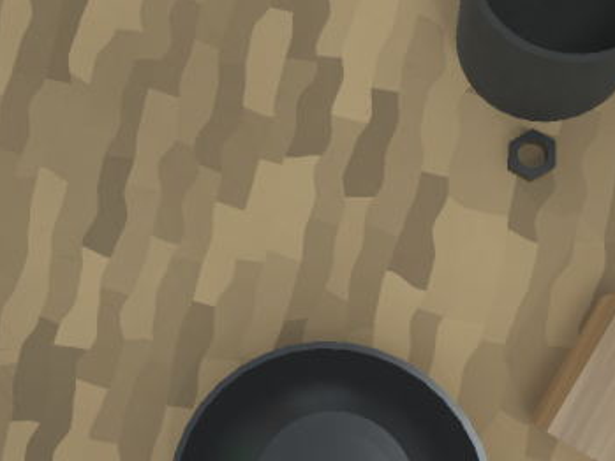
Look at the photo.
Q1. What distance separates pixel <547, 108> from the nut at <538, 141>?
A1. 20 millimetres

Q2. Compute the depth of pixel <154, 187> in camera coordinates.
A2. 433 millimetres

Q3. Find the depth of the nut at <538, 141>.
A3. 407 millimetres

Q4. What depth would a depth sensor at the camera report for pixel <32, 94>?
A4. 446 millimetres

Q5. Let me know the depth of pixel <430, 39>.
A5. 426 millimetres

